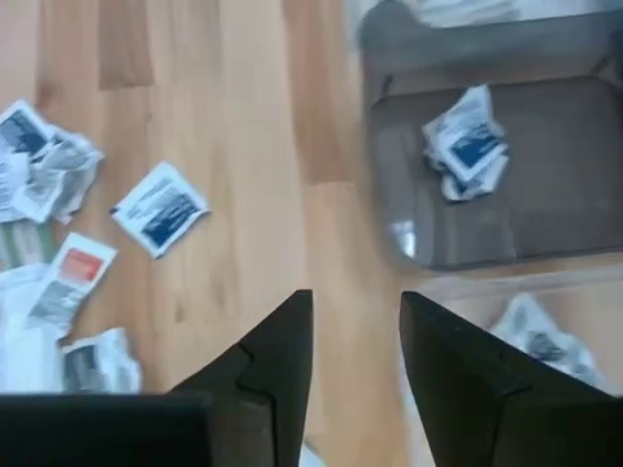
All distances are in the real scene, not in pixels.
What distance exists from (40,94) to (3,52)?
0.05 m

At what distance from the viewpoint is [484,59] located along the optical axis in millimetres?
260

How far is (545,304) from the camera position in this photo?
248mm

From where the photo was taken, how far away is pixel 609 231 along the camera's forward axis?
259mm

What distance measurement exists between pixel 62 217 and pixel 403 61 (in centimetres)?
23.0

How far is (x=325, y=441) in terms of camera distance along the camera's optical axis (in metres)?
0.24

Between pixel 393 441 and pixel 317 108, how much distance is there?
0.21m

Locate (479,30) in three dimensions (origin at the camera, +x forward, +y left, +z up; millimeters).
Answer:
(234, -94, 114)

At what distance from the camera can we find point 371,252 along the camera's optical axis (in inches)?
10.30

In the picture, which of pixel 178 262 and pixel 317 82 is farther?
pixel 317 82

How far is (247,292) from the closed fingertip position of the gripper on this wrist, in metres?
0.16

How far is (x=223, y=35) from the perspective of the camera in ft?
0.98

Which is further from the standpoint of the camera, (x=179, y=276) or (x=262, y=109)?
(x=262, y=109)

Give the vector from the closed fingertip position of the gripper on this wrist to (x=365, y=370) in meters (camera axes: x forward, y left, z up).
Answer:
(0.137, -0.020, -0.061)

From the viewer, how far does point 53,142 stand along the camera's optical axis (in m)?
0.28

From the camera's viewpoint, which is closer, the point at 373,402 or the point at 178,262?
the point at 373,402

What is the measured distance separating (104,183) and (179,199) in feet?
0.17

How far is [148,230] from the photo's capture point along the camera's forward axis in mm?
263

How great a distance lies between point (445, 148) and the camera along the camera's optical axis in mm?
261

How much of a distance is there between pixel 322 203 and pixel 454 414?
204 millimetres

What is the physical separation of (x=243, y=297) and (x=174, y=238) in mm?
58

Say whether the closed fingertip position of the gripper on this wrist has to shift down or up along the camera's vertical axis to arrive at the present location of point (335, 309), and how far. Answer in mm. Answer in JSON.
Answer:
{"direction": "down", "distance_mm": 27}

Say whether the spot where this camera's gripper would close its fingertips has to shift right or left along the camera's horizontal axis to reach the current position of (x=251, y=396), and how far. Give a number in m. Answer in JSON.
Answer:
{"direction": "left", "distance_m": 0.020}

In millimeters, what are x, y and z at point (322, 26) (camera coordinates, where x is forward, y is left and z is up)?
(299, -8, 147)

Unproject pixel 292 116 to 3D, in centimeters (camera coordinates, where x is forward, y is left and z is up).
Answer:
(28.4, 1.3, 7.9)
